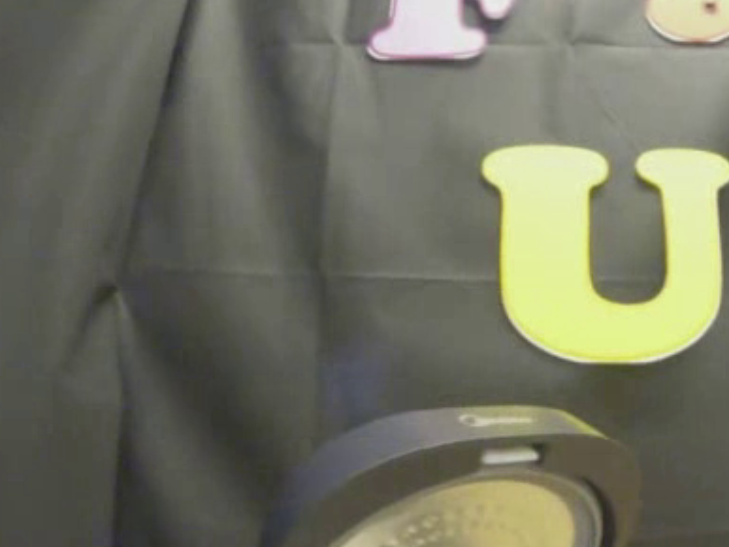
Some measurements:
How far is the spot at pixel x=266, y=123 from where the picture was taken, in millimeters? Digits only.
928

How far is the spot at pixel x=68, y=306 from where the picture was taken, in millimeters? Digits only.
782

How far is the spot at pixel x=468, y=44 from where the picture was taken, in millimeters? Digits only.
886

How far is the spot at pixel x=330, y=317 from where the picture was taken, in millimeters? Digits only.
825

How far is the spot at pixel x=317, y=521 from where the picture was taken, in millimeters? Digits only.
262

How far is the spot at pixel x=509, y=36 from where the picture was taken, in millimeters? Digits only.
880

